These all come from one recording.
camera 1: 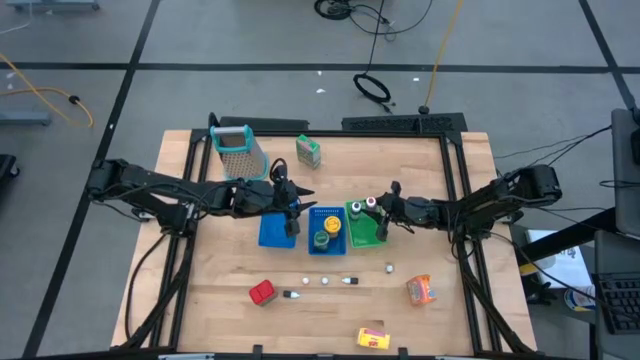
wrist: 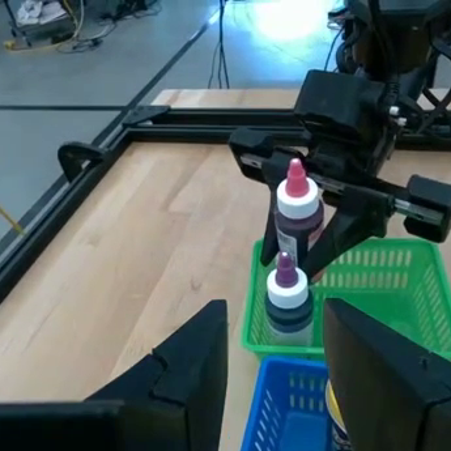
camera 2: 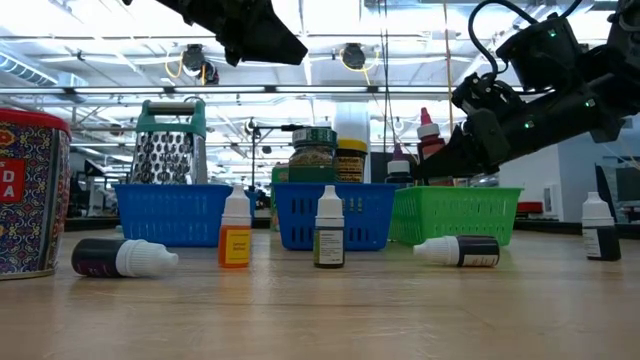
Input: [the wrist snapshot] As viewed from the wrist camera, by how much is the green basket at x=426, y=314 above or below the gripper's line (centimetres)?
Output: That's 11.4 cm down, gripper frame.
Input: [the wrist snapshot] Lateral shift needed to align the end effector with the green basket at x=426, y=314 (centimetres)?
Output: 14.2 cm right, approximately.
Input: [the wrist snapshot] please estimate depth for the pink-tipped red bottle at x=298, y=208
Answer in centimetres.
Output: I'd estimate 27.4 cm.
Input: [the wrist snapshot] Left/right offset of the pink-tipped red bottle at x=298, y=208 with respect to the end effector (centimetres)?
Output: About 3.1 cm right.
